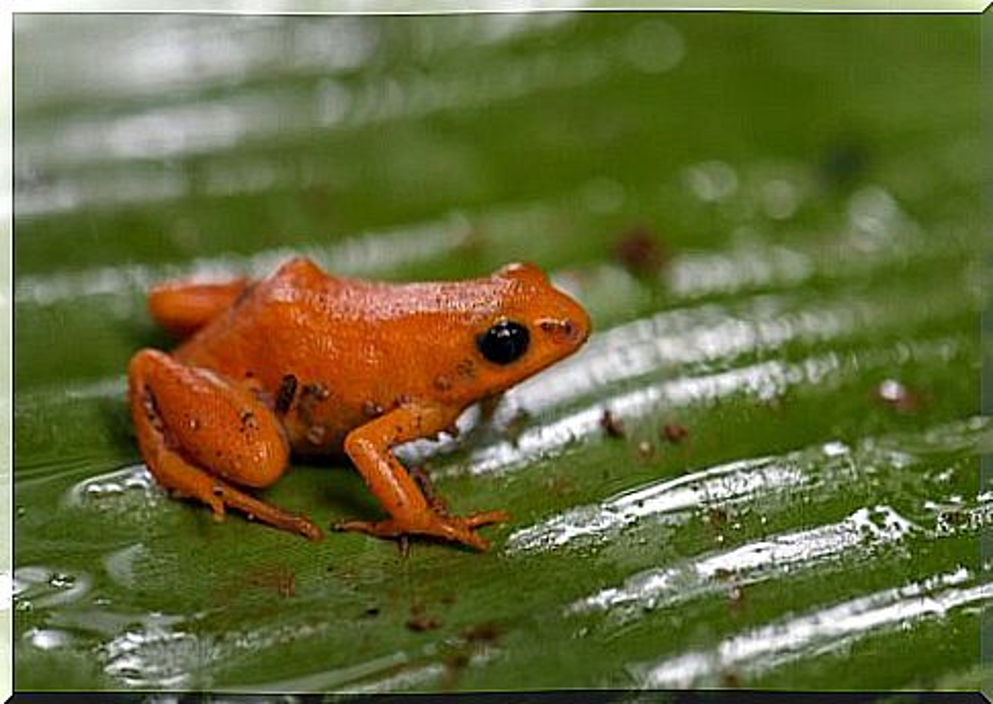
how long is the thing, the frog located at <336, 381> Roughly 0.9 inches.
